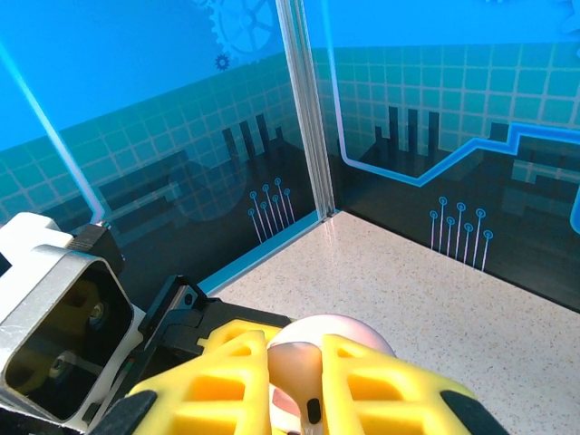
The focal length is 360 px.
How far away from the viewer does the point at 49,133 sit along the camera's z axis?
1.841ft

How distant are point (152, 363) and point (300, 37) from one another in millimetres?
753

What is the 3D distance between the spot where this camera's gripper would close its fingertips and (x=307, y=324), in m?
0.032

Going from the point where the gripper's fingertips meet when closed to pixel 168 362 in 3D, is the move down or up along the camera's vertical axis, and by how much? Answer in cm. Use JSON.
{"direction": "down", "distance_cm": 2.6}

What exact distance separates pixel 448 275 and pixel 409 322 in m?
0.142

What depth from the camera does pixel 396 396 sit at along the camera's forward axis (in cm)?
7.1

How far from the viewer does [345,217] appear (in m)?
0.918

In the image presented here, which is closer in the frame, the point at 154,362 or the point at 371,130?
the point at 154,362

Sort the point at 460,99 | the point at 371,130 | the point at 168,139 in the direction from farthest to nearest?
the point at 371,130 > the point at 168,139 > the point at 460,99

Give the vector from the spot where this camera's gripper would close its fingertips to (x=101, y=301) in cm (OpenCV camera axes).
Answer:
(-6.6, -0.7, 2.7)

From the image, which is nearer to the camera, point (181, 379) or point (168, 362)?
point (181, 379)

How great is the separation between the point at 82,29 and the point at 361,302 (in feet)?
2.142

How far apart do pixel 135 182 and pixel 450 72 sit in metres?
0.580

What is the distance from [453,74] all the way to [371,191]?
332 millimetres

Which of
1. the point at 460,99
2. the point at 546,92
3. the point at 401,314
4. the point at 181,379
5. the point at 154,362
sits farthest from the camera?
the point at 401,314

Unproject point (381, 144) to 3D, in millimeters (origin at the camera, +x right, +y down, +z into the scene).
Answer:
(188, -159, 736)

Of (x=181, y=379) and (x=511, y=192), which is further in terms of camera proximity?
(x=511, y=192)

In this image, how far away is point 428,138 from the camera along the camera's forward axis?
2.104 feet

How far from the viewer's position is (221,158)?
761mm

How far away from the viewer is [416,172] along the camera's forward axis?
69.9cm

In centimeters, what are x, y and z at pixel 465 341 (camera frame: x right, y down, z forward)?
(28.0, 19.3, 56.5)

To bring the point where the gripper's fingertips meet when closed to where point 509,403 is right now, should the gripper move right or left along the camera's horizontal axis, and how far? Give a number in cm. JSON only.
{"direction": "right", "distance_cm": 29.6}

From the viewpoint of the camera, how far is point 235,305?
157mm

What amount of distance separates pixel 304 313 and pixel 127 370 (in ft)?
1.827

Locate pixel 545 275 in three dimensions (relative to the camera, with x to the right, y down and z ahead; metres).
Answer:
(0.423, 0.090, 0.585)

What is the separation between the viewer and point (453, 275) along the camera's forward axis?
0.683 m

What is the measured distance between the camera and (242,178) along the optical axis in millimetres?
810
